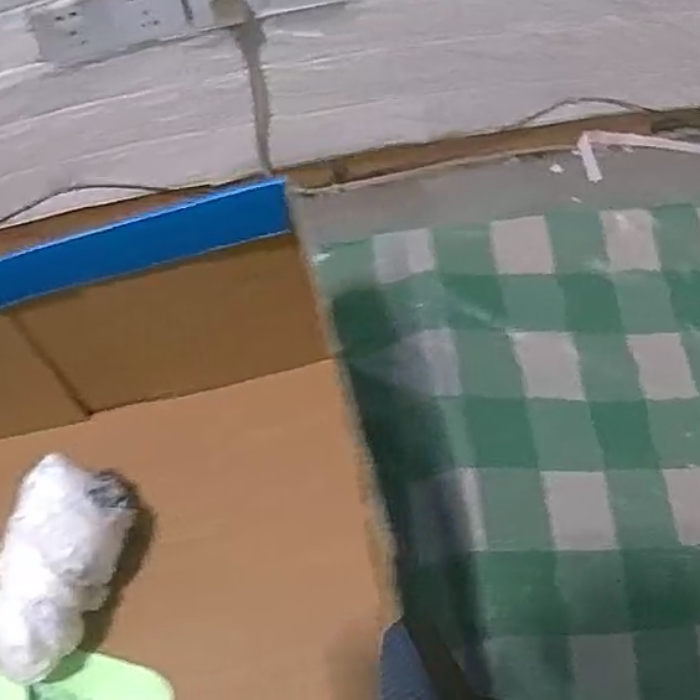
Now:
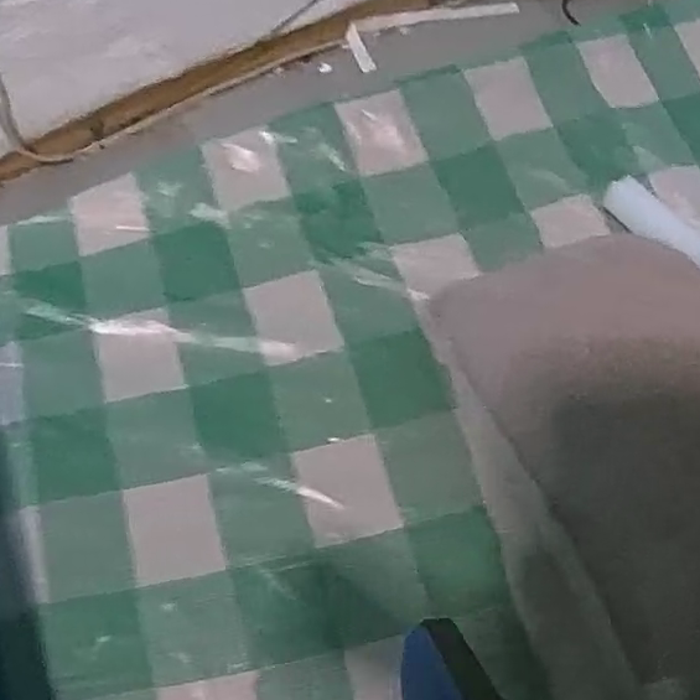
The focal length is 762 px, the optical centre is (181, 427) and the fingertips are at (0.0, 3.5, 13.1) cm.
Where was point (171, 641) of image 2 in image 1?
[579, 599]
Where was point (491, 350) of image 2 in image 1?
out of view
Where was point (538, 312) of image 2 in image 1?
out of view
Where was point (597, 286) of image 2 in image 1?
out of view
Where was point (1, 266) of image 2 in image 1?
[426, 263]
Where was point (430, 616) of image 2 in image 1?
out of view
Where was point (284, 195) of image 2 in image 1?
[656, 267]
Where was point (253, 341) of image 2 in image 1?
[635, 376]
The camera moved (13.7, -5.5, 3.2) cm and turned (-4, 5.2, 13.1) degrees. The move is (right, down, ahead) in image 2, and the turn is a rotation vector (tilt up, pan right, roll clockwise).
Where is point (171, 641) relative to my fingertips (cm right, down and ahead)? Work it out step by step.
Match in image 1: (579, 599)
Lens distortion: too large to triangulate
Estimated depth: about 23.7 cm
Right of the camera = (x - centre x) * depth / focal length = (171 - 181) * 23.7 / 762 = -0.3 cm
Down from the camera = (y - centre y) * depth / focal length = (641 - 427) * 23.7 / 762 = 6.7 cm
From the fingertips = (right, down, depth) - fingertips = (-0.3, 6.7, 23.7) - (0.0, 3.5, 13.1) = (-0.3, 3.2, 10.6) cm
Would the fingertips close on that exact spot? no
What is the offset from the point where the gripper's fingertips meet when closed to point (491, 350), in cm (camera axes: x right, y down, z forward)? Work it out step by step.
Match in image 1: out of view, so can't triangulate
Estimated depth: about 23.5 cm
Right of the camera: about 10.2 cm
Down from the camera: about -2.5 cm
From the fingertips = (right, down, depth) - fingertips = (10.2, -2.5, 23.5) - (0.0, 3.5, 13.1) = (10.2, -6.0, 10.4) cm
Would the fingertips close on that exact spot? no
